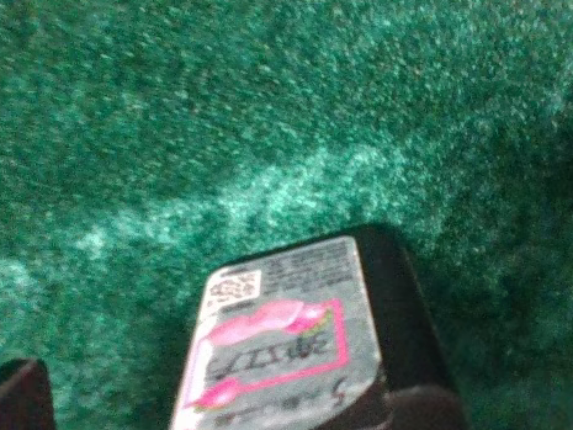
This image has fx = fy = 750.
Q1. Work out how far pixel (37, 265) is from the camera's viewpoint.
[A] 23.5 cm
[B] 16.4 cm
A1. B

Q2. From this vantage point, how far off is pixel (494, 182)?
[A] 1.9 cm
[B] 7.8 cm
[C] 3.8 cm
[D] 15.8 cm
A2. D

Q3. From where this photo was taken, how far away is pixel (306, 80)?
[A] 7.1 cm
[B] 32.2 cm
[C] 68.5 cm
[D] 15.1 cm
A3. D

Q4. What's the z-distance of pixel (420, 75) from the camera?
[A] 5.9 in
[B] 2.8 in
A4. A

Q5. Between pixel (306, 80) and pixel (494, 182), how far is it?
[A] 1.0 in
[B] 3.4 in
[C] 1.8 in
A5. C

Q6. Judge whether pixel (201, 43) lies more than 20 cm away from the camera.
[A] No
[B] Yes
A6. A

